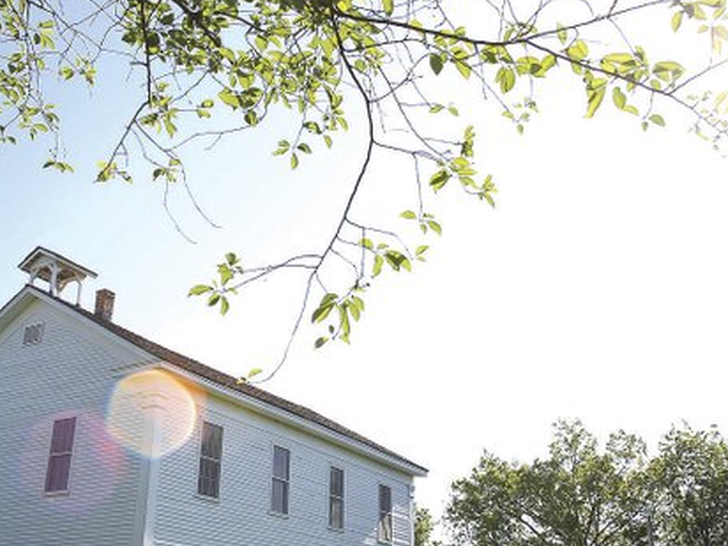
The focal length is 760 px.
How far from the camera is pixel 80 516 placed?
1468 cm

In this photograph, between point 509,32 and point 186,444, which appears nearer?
point 509,32

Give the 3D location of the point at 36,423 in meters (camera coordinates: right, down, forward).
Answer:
(-7.10, 3.28, 16.40)

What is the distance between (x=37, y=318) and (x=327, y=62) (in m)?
14.7

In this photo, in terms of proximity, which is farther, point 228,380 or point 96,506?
point 228,380

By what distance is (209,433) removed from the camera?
639 inches

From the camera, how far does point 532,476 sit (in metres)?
30.0

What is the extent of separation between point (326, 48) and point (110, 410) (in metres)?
12.8

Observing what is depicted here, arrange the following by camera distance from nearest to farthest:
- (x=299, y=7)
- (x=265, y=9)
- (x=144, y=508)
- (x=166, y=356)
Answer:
1. (x=299, y=7)
2. (x=265, y=9)
3. (x=144, y=508)
4. (x=166, y=356)

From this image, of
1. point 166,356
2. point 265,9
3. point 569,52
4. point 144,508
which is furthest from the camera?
point 166,356

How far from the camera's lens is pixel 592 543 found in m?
29.1

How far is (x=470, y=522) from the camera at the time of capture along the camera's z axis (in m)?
31.6

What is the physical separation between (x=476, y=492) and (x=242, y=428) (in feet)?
56.9

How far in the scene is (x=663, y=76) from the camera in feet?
11.1

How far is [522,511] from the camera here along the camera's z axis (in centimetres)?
3037

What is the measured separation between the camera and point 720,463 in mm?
28660

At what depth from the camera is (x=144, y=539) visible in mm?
13710

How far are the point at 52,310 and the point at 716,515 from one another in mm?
24579

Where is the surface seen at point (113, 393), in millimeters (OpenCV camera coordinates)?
(-5172, 2512, 15662)

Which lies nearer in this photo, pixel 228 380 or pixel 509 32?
pixel 509 32

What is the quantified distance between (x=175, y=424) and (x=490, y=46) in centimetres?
1317

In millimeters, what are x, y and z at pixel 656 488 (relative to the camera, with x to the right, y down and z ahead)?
(11673, 8613, 29224)

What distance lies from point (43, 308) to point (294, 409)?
22.7 feet
